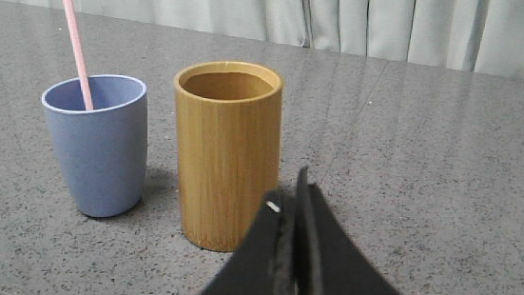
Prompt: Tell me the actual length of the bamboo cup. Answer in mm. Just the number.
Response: 150

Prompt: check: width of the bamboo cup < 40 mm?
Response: No.

